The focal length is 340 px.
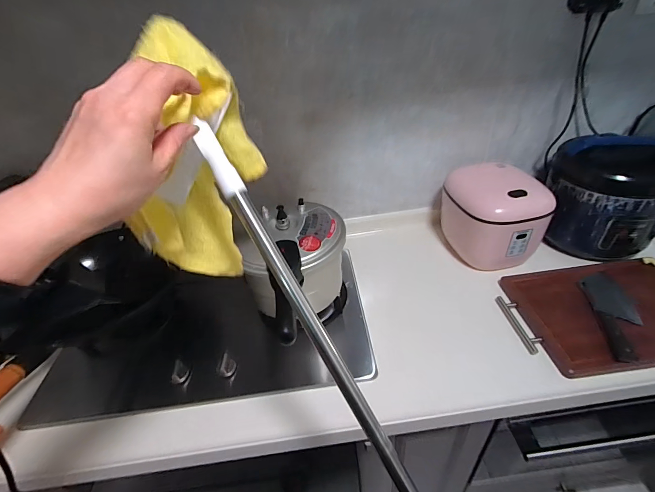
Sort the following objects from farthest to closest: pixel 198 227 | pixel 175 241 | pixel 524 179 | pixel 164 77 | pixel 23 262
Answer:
pixel 524 179 > pixel 198 227 > pixel 175 241 > pixel 164 77 > pixel 23 262

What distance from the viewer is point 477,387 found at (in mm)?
821

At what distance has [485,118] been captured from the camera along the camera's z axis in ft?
2.906

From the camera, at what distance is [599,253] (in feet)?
2.717

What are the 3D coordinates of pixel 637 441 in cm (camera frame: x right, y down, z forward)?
(106.6, 67.3, 116.4)

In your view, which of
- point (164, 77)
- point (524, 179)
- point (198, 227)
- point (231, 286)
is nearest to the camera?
point (164, 77)

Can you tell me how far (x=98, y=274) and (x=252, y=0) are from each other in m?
0.710

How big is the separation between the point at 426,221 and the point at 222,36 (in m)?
0.691

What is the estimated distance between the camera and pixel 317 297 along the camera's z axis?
28.26 inches

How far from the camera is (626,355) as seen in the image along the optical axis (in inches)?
24.65

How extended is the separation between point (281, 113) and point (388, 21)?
31.1 centimetres

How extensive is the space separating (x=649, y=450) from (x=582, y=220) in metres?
0.933

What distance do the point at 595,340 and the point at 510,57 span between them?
0.650 meters

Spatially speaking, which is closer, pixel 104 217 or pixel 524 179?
pixel 104 217

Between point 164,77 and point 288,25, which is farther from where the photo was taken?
point 288,25

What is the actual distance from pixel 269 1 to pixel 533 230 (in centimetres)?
75.9

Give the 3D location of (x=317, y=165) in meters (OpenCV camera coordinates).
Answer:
(-0.028, -0.217, 0.912)

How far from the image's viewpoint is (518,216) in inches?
29.97

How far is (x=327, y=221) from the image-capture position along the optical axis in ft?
2.261

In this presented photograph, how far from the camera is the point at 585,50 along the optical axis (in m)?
0.777

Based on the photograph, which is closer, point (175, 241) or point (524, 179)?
point (175, 241)

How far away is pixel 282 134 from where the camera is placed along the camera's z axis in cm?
87.0

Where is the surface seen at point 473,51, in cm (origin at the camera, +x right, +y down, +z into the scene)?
(33.4, -44.6, 77.7)
